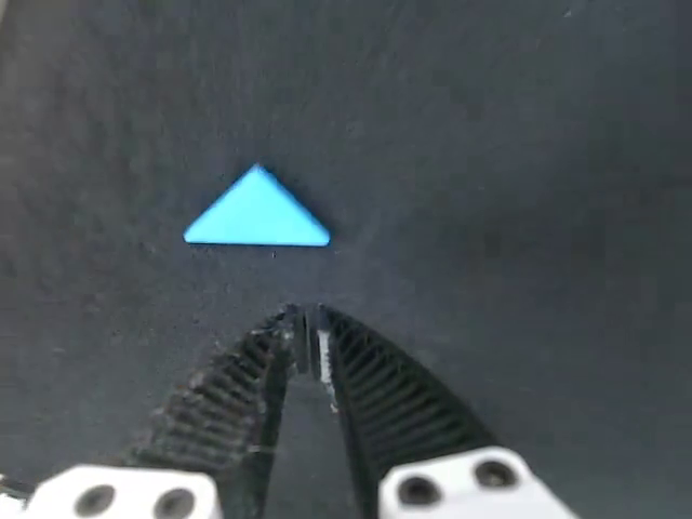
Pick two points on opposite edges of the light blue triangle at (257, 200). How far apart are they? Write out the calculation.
True span ≈ 2.7 cm
Opposite edges: (256, 244), (258, 164)
Span in the image = √((258 − 256)² + (244 − 164)²) = 80 px
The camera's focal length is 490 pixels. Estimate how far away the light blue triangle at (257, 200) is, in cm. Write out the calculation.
Distance = focal length × true span / span in the image = 490 × 2.7 / 80 = 16.5 cm
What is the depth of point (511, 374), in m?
0.202
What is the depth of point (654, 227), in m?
0.184
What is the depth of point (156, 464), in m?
0.082
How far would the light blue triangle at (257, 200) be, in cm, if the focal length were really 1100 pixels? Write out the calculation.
Distance = focal length × true span / span in the image = 1100 × 2.7 / 80 = 37.1 cm
